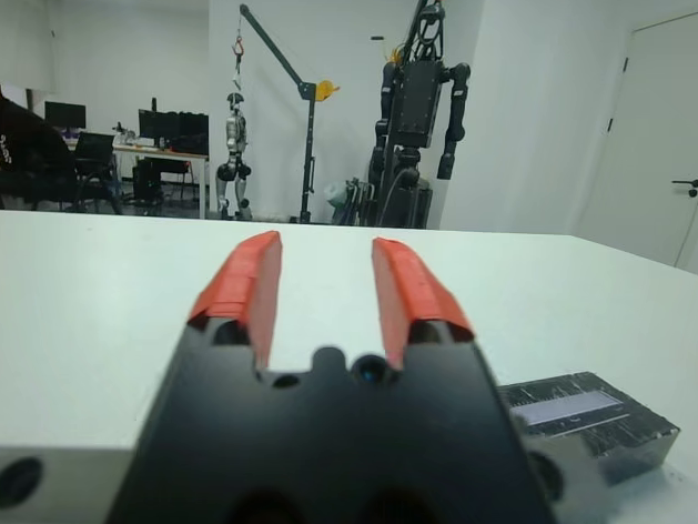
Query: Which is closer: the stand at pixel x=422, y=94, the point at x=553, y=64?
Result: stand at pixel x=422, y=94
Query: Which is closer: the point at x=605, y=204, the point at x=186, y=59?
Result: point at x=605, y=204
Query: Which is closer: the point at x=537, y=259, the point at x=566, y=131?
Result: point at x=537, y=259
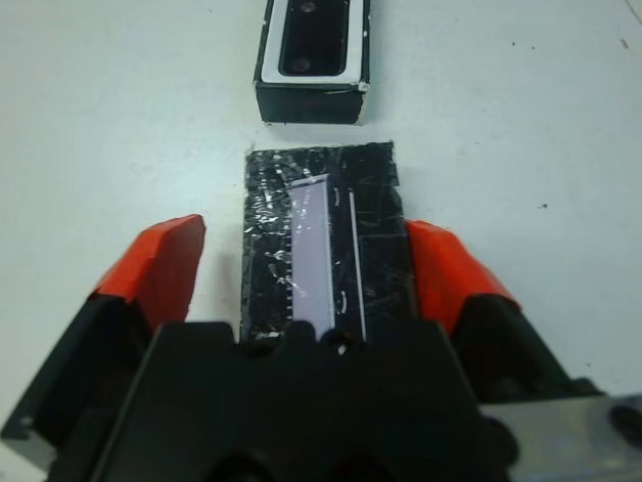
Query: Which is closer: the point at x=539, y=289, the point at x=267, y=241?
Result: point at x=267, y=241
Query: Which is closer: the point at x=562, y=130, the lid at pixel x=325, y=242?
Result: lid at pixel x=325, y=242
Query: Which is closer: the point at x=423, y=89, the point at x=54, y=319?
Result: point at x=54, y=319
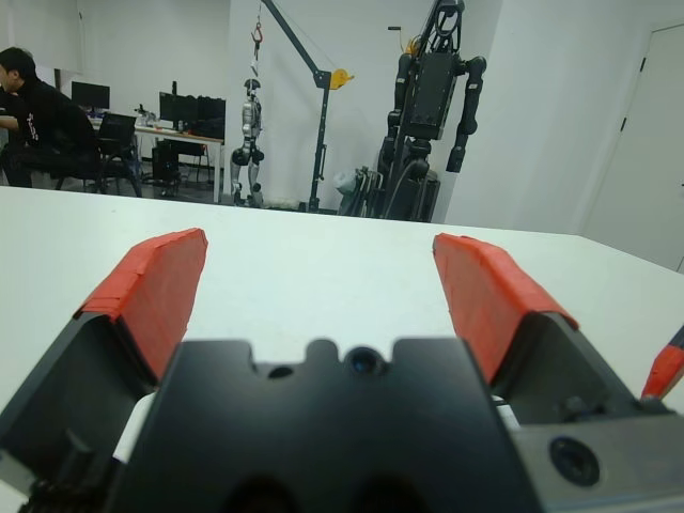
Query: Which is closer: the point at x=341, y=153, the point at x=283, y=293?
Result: point at x=283, y=293
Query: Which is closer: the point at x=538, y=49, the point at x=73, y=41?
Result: point at x=538, y=49
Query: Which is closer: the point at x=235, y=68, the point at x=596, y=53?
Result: point at x=596, y=53
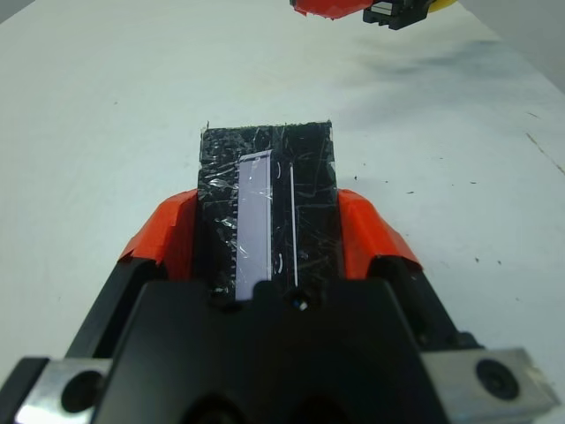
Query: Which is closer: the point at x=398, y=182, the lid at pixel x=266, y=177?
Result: lid at pixel x=266, y=177
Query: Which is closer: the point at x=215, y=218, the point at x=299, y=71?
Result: point at x=215, y=218
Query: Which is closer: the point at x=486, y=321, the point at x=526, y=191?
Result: point at x=486, y=321
